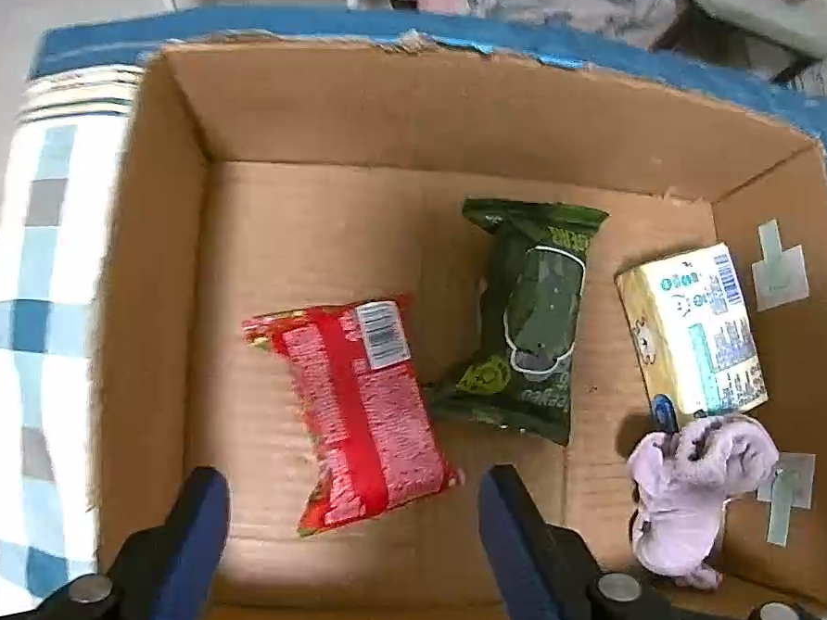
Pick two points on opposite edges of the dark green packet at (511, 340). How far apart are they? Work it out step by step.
True span: about 10.8 cm
Edge pixels: (497, 425), (534, 203)
Span in the image = sqrt((534 - 497)^2 + (425 - 203)^2) = 225 px
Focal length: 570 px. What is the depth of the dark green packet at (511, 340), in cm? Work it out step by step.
Distance = focal length * true span / span in the image = 570 * 10.8 / 225 = 27.4 cm
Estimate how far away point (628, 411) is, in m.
0.289
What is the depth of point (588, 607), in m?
0.074
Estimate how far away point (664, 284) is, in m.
0.253
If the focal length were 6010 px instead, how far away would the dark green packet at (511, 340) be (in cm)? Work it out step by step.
Distance = focal length * true span / span in the image = 6010 * 10.8 / 225 = 288.5 cm
